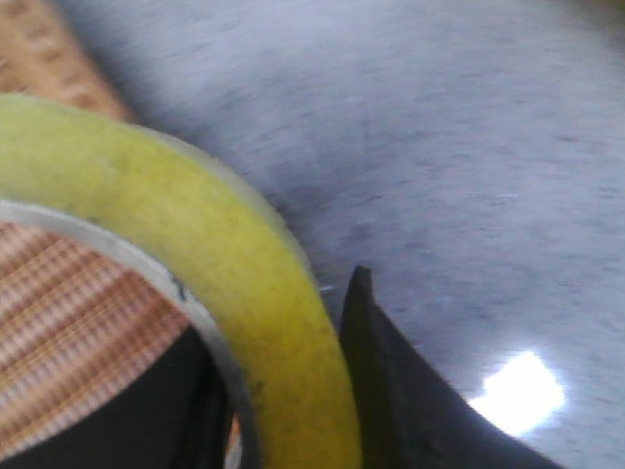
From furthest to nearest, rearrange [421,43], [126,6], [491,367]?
[126,6] → [421,43] → [491,367]

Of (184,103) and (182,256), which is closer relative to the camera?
(182,256)

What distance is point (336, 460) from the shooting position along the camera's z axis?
93 millimetres

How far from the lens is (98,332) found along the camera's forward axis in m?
0.258

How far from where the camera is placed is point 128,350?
0.836 feet

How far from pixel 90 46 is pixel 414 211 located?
0.180 m

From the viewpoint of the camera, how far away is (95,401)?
25.4 centimetres

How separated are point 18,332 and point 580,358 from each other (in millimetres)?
240

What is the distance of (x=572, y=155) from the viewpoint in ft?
0.836

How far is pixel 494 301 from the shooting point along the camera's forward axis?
0.252 meters

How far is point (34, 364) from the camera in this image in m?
0.259

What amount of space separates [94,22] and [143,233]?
0.248 m

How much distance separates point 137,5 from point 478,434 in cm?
27.7

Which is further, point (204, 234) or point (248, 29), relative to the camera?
point (248, 29)

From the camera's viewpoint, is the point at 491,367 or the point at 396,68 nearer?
the point at 491,367

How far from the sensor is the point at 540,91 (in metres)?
0.260

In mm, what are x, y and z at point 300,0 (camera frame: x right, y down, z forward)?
(-6, -112, 279)

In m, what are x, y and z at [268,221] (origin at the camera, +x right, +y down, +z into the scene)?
(-0.007, -0.002, 0.092)

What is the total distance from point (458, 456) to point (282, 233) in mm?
41

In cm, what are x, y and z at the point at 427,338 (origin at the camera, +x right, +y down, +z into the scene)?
(4.9, 4.4, 25.4)

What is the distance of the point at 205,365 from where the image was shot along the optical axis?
0.091m

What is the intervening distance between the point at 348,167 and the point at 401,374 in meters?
0.183

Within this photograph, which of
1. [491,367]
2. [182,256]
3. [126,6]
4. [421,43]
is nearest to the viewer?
[182,256]
